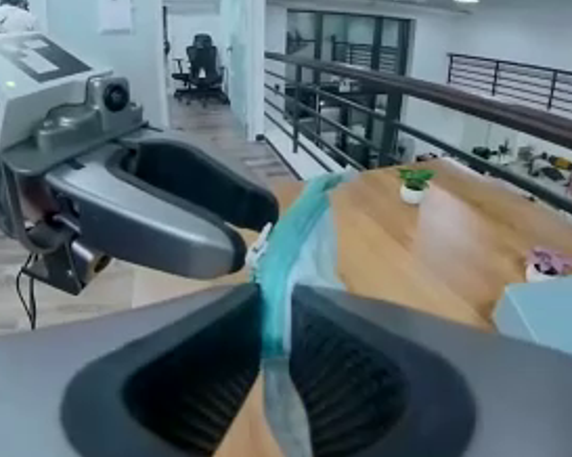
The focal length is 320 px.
Which of the two, the spot at pixel 518,288 or the spot at pixel 482,13, is further from the camera? Tell me briefly.
=> Farther: the spot at pixel 482,13
The spot at pixel 279,32 is less than 8.6 metres from camera, true? Yes or no?
=> Yes.
Depth to the spot at pixel 558,124, please. Tell me briefly.
=> 0.713 metres from the camera.
